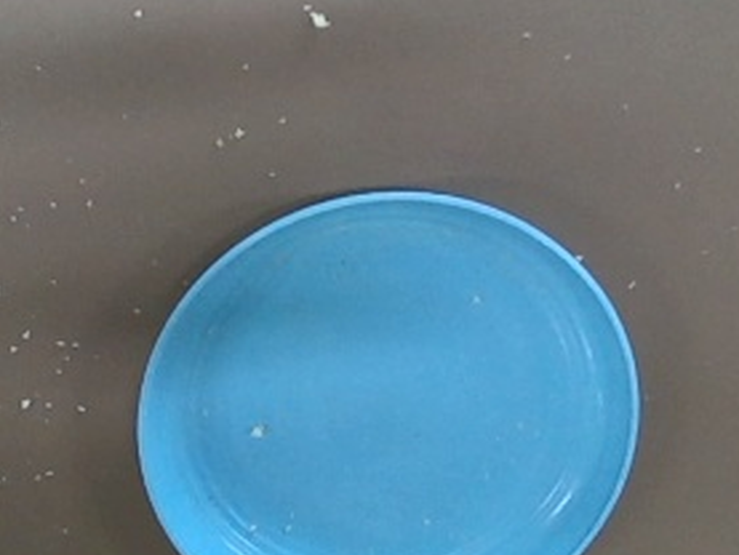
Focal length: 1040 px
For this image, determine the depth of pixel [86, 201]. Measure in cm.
39.0 cm or so.
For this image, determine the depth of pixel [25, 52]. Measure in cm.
36.9 cm or so.
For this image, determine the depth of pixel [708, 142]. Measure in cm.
42.0 cm or so.
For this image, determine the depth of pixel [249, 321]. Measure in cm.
40.7 cm or so.
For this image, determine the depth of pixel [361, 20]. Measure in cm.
38.4 cm or so.
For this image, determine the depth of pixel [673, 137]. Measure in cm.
41.7 cm or so.
